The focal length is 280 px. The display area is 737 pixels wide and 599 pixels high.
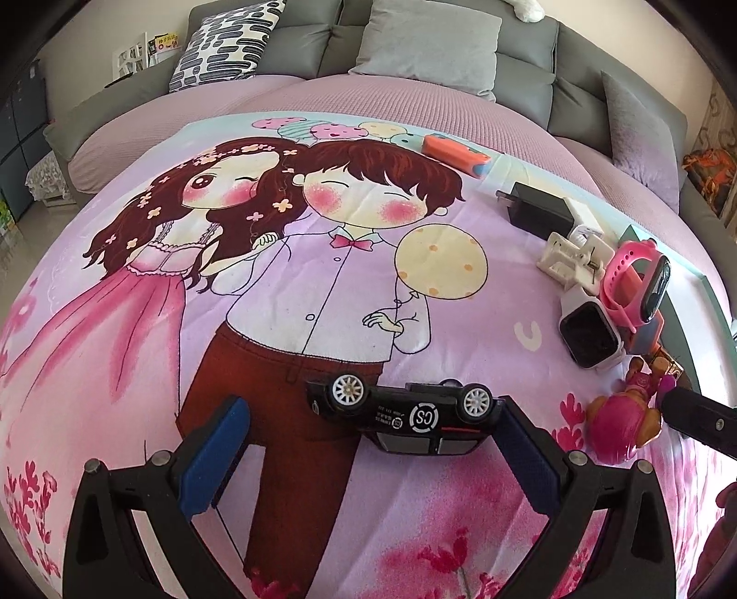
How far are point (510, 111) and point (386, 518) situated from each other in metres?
0.875

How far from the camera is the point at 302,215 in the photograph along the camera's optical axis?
179 millimetres

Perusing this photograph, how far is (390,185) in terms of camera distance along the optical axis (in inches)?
8.00

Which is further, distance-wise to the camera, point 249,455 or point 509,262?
point 509,262

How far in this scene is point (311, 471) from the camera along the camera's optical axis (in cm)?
9.7

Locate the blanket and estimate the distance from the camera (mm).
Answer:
(322, 300), 143 mm

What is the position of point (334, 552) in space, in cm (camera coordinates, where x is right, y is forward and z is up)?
(-1.2, 7.9, -8.9)

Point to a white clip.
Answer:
[571,260]

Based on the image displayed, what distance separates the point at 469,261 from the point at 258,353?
0.136 meters

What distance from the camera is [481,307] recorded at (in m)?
0.151

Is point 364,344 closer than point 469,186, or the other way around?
point 364,344

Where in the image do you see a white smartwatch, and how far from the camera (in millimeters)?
(589, 332), 129 millimeters

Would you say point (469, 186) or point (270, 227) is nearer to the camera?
point (270, 227)

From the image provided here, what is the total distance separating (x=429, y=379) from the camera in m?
0.124

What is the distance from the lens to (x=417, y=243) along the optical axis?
0.574 ft

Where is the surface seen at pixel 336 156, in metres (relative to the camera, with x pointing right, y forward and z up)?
(-0.027, 0.221, 0.142)

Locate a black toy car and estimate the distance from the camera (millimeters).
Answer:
[406,414], 89 millimeters

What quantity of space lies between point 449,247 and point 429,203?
1.82 inches

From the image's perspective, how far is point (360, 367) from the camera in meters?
0.124

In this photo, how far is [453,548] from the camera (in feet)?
0.268

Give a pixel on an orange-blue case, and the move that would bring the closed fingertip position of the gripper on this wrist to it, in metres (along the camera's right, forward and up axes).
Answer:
[455, 150], offset (0.088, 0.106, 0.200)

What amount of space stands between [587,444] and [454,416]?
0.325 feet
